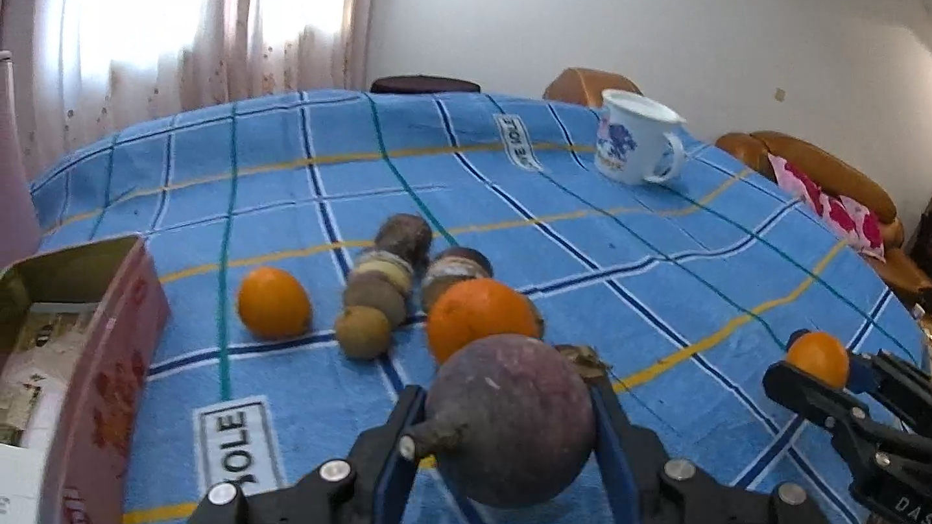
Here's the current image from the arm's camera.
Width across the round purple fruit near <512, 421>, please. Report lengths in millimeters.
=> The round purple fruit near <512, 421> is approximately 47 millimeters in width.
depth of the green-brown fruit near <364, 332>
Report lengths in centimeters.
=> The depth of the green-brown fruit near <364, 332> is 16.6 centimeters.
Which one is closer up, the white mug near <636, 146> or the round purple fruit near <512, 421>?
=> Of the white mug near <636, 146> and the round purple fruit near <512, 421>, the one in front from the camera's view is the round purple fruit.
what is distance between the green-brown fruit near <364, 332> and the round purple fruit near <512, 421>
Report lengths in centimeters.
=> Taking depth into account, the green-brown fruit near <364, 332> and the round purple fruit near <512, 421> are 10.0 centimeters apart.
